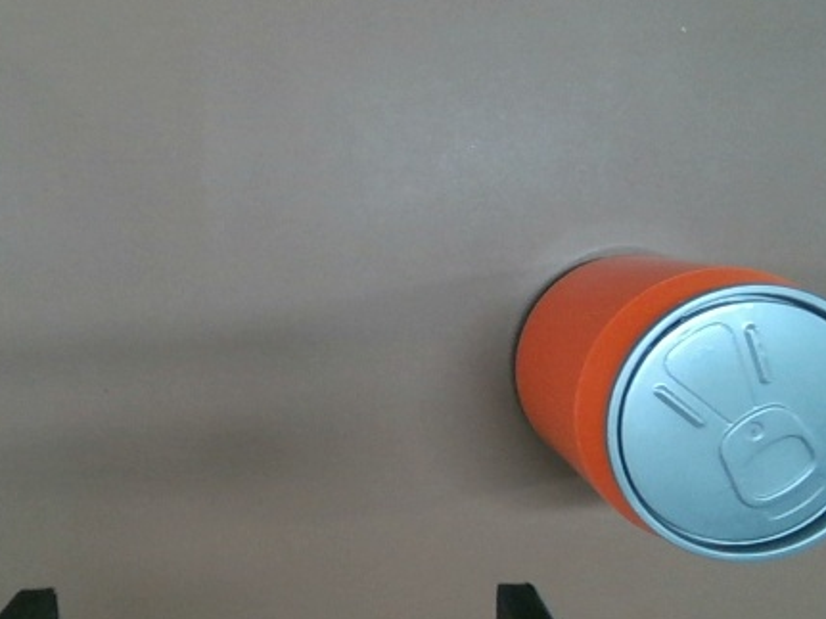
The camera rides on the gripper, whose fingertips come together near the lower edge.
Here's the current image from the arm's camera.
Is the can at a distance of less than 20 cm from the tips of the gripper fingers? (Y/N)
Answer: N.
